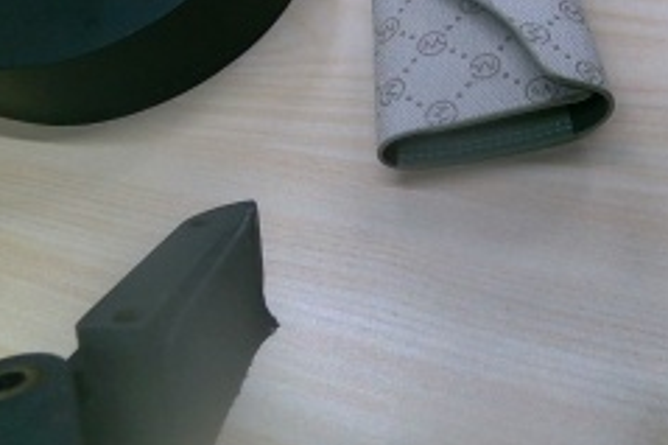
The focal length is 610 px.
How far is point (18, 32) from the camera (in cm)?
25.0
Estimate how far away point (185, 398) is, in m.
0.071
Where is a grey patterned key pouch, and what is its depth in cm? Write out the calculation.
Position in the image: (484, 18)
Endpoints: (372, 23), (580, 0)
Size in the image = sqrt((580 - 372)**2 + (23 - 0)**2) = 209 px
Actual size ~ 6.3 cm
Distance = focal length * actual size / size in the image = 610 * 6.3 / 209 = 18.4 cm
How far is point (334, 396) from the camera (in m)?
0.148
